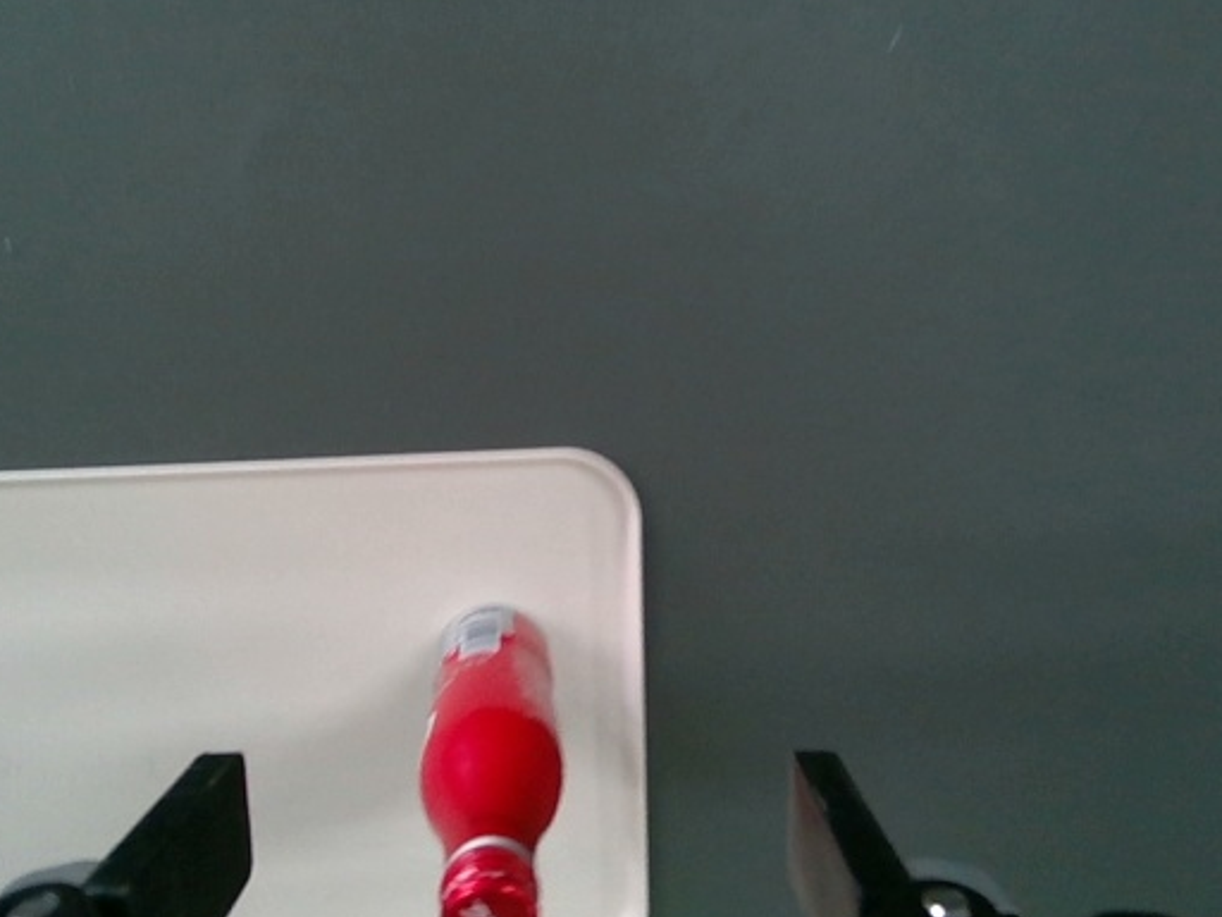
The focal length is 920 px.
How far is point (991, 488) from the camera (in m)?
0.426
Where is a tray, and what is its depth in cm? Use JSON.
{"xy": [22, 643], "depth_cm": 39.5}
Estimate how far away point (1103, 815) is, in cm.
46.2
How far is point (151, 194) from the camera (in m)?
0.370
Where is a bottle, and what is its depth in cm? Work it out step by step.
Location: (490, 774)
Edges: (421, 785), (559, 785)
Span in the image = 559 − 421 = 138 px
Real span ≈ 4.2 cm
Depth = focal length × real span ÷ span in the image = 920 × 4.2 ÷ 138 = 28.0 cm
